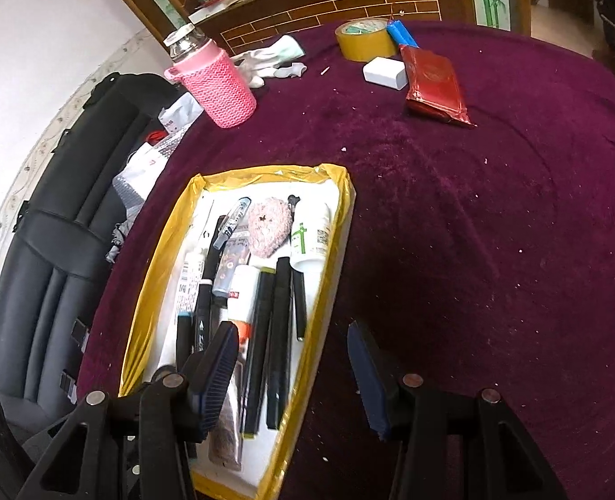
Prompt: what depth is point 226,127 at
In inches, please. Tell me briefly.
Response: The distance between the lens and point 226,127 is 15.5 inches.

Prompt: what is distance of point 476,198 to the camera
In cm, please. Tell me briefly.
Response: Point 476,198 appears at a camera distance of 21.7 centimetres.

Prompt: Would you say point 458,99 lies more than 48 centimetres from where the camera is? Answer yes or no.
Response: No

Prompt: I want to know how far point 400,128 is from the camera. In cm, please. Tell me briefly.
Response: The range from the camera to point 400,128 is 28.0 centimetres.

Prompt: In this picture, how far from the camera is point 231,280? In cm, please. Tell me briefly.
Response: Relative to the camera, point 231,280 sits at a depth of 24.3 centimetres.

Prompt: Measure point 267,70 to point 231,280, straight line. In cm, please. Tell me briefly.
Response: From point 267,70 to point 231,280 it is 39.6 centimetres.

